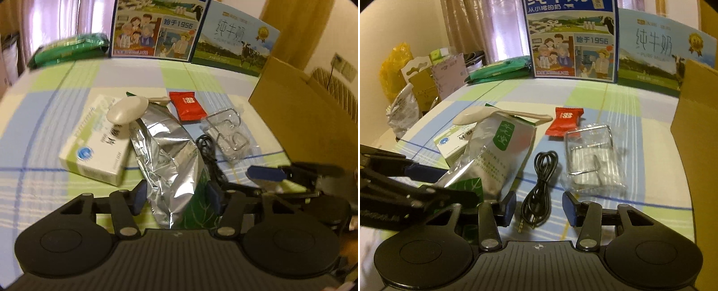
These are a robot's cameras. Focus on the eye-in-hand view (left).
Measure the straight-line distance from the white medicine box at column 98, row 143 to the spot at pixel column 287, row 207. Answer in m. 0.180 m
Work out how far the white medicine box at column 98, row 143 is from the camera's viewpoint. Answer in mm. 170 mm
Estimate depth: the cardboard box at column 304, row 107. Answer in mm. 228 mm
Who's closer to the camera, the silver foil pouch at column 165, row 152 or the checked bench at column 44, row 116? The silver foil pouch
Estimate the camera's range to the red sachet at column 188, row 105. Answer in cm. 26.6 cm
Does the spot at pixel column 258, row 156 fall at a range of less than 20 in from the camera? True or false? True
